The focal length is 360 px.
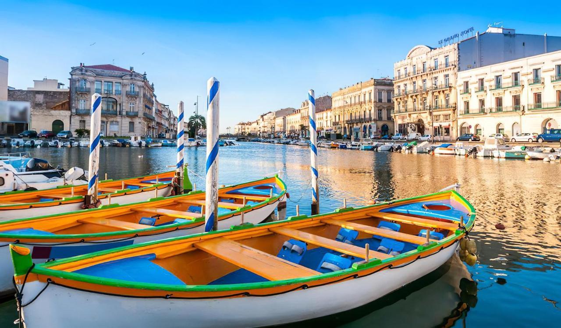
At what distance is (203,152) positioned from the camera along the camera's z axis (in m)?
60.2

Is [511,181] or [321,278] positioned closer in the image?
[321,278]

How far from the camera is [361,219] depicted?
8.20 meters

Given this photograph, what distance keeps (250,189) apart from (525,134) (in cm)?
4575

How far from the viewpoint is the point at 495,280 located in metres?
6.76

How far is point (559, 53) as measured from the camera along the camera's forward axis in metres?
43.5

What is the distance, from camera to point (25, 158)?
69.0ft

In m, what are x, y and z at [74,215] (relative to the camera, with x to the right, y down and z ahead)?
(-4.17, 1.05, 7.24)

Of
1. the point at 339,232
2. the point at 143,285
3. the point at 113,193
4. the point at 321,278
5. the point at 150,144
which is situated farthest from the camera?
the point at 150,144

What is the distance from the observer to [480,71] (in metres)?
53.1

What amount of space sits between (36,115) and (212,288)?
75339 millimetres

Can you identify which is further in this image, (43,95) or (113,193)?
(43,95)

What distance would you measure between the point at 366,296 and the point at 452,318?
1.53 metres

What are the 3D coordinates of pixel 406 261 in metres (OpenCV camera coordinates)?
(1.91, 1.47, 5.39)

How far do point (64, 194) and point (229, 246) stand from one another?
816 centimetres

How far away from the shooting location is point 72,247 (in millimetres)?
5691

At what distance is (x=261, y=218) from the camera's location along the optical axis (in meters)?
9.44

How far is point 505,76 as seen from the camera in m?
49.5

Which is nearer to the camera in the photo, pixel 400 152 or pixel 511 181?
pixel 511 181

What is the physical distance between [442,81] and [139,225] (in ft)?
207

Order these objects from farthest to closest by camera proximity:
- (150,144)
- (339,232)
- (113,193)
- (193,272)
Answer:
(150,144), (113,193), (339,232), (193,272)

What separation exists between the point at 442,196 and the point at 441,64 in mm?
58439
